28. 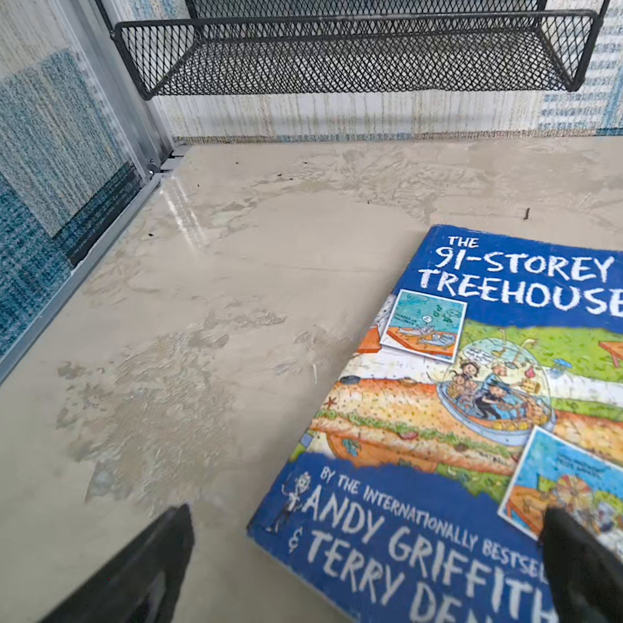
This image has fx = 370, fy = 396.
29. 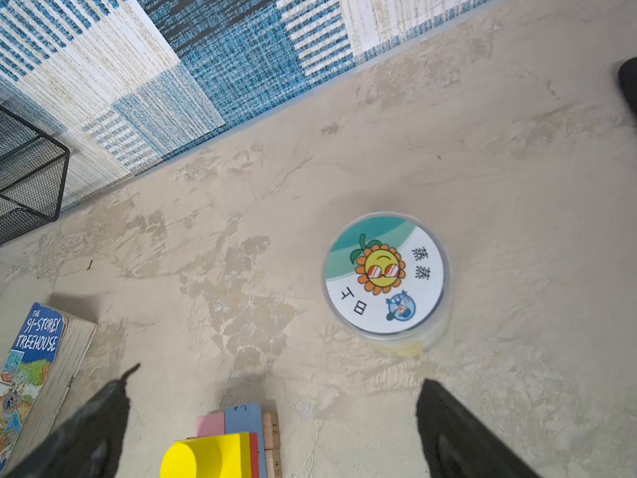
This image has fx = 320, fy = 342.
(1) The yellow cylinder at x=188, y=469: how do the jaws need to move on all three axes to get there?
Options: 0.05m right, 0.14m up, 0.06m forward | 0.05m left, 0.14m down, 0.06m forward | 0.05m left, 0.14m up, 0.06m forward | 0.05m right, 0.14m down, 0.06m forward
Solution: 0.05m left, 0.14m down, 0.06m forward
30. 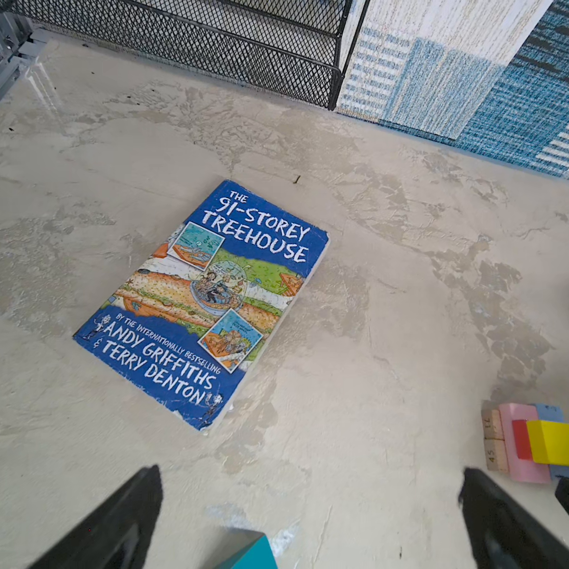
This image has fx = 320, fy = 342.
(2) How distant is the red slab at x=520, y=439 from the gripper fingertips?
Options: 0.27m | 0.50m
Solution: 0.27m
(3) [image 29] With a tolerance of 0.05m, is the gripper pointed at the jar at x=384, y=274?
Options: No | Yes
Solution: No
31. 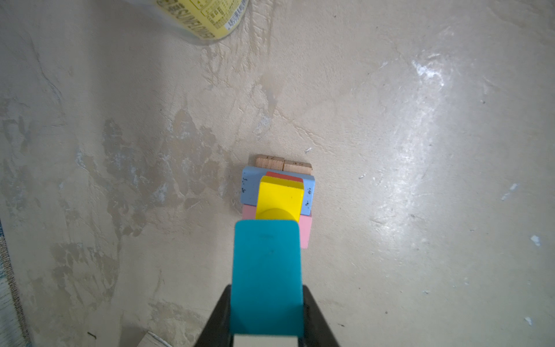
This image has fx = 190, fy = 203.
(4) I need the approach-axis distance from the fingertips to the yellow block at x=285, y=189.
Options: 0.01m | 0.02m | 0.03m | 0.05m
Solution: 0.05m
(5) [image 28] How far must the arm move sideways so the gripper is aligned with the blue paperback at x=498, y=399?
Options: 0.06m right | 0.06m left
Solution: 0.06m right
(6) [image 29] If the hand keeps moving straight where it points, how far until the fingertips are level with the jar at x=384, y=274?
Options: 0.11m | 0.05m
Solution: 0.11m
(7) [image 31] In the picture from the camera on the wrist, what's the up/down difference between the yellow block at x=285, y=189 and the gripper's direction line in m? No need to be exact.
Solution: 0.02m up
